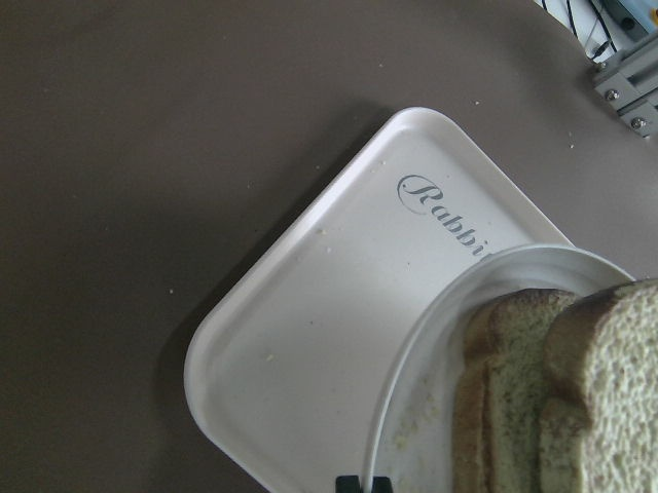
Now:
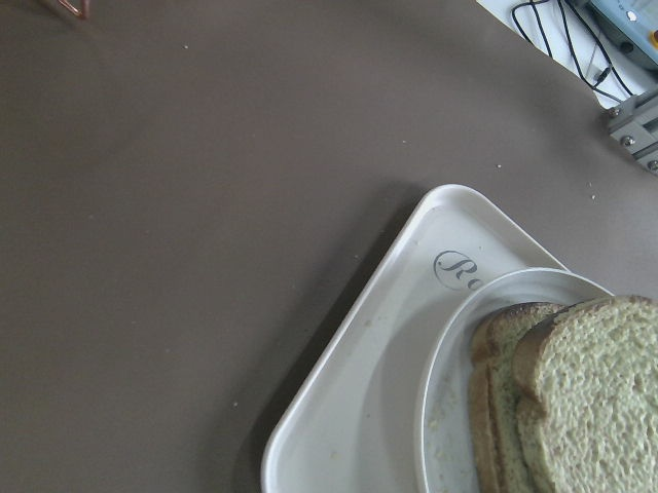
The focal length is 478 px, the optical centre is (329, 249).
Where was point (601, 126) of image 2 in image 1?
[587, 80]
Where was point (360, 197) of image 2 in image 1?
[326, 110]
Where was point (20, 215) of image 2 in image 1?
out of view
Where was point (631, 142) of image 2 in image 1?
[615, 96]
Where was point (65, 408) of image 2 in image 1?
out of view
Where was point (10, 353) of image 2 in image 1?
out of view
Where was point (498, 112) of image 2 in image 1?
[480, 50]
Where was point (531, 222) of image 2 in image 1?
[505, 161]
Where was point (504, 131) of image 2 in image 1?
[485, 70]
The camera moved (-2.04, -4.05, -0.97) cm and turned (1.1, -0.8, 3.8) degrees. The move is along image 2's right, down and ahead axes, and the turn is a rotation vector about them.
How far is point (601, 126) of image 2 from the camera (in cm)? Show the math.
In image 1: (587, 80)
Lens distortion: small
With the camera's turn undone = (587, 80) rotated by (-1.1, 0.8, -3.8) degrees = (582, 72)
Parallax in y = 72 − 126 = -54 px
Pixels from centre = 72 − 249 = -177 px
Depth = (focal length × move down − pixels from centre × move ahead) ÷ parallax = (478 × (-4.05) − (-177) × (-0.97)) ÷ (-54) = (-1935.9 − 171.69) ÷ (-54) = -2107.59 ÷ (-54) = 39.0 cm
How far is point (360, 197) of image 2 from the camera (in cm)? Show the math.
In image 1: (326, 110)
Lens distortion: small
With the camera's turn undone = (326, 110) rotated by (-1.1, 0.8, -3.8) degrees = (324, 120)
Parallax in y = 120 − 197 = -77 px
Pixels from centre = 120 − 249 = -129 px
Depth = (focal length × move down − pixels from centre × move ahead) ÷ parallax = (478 × (-4.05) − (-129) × (-0.97)) ÷ (-77) = (-1935.9 − 125.13) ÷ (-77) = -2061.03 ÷ (-77) = 26.8 cm
